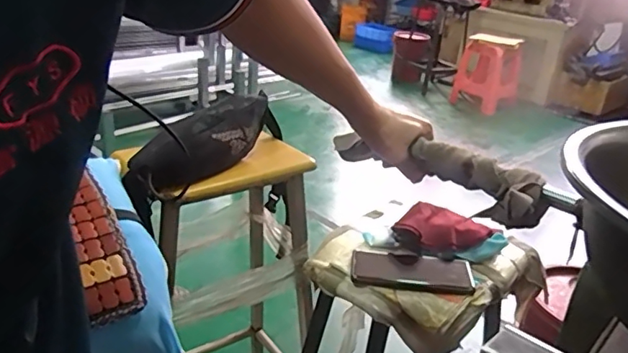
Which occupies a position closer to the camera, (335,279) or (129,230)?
(129,230)

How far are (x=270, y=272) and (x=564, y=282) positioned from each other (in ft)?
2.487

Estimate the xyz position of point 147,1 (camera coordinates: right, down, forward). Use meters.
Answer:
(-0.098, -0.103, 0.318)

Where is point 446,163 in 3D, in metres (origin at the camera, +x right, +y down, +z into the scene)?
(0.136, -0.014, 0.551)

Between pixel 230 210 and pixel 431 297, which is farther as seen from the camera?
pixel 230 210

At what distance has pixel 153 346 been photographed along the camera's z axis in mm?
614

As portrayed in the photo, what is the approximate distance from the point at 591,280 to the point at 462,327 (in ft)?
0.640

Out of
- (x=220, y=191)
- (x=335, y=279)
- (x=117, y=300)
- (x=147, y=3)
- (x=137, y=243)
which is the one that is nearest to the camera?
(x=147, y=3)

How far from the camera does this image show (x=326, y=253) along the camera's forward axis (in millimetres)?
774

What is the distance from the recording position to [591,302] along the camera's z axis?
72.3 cm

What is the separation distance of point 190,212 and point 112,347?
1.770 ft

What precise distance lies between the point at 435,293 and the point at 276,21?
0.414 meters

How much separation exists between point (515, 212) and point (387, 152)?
16.8cm

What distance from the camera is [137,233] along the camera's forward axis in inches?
26.14

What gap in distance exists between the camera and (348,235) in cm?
81.5

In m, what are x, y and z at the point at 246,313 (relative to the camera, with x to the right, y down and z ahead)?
(-0.207, 0.419, 1.657)

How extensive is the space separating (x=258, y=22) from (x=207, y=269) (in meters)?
1.671

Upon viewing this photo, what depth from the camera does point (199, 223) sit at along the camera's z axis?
3.752 ft

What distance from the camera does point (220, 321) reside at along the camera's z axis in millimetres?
1593

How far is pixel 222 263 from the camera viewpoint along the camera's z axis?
6.678 ft

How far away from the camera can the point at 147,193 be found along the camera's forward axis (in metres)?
0.848

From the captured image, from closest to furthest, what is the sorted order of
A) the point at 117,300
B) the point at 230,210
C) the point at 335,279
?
1. the point at 117,300
2. the point at 335,279
3. the point at 230,210

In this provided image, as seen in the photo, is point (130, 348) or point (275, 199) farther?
point (275, 199)
